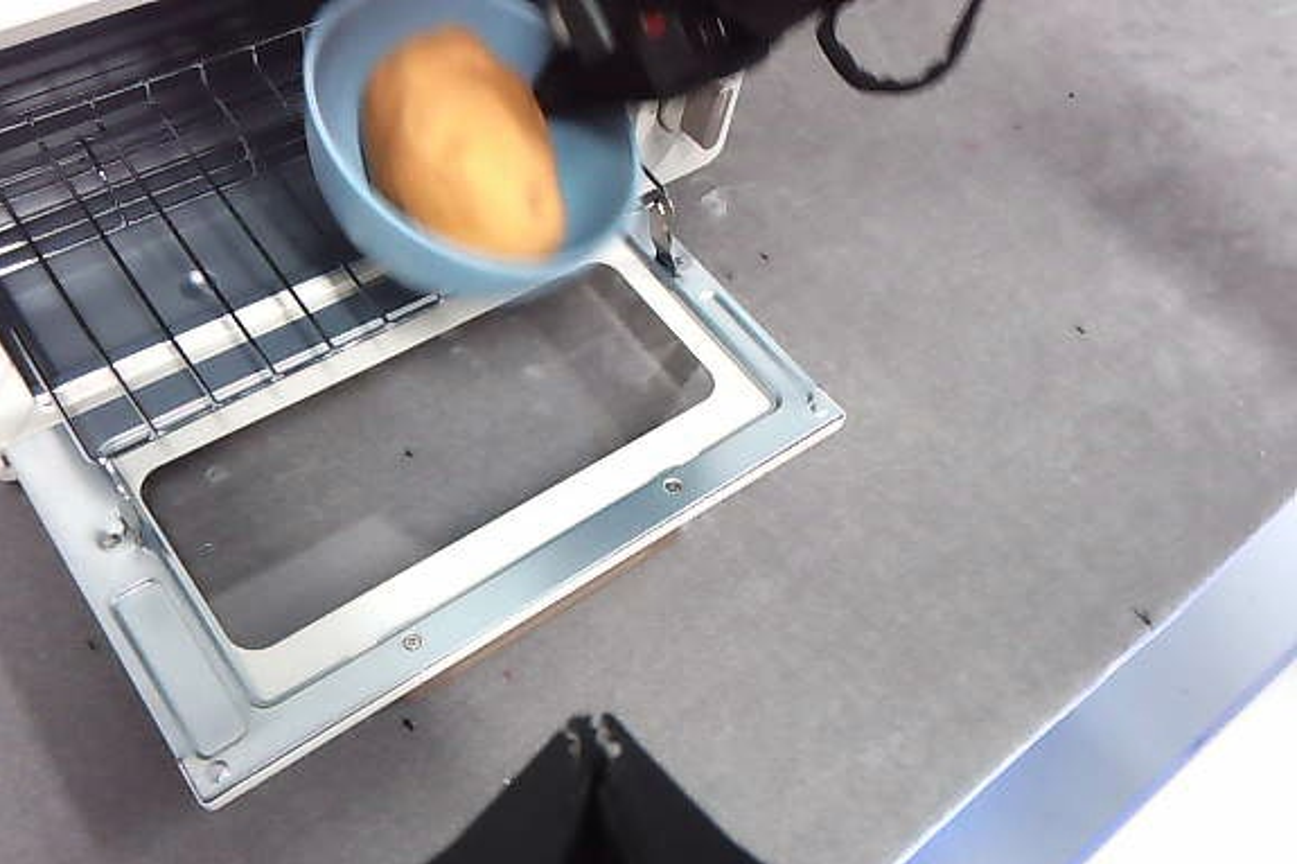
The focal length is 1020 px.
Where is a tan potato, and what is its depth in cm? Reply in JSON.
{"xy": [456, 134], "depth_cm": 36.0}
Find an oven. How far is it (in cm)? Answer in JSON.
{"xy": [312, 479], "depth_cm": 44.0}
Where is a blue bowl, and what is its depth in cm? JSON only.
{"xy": [353, 34], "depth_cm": 35.0}
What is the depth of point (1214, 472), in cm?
49.3
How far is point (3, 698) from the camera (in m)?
0.381
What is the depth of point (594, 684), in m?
0.409
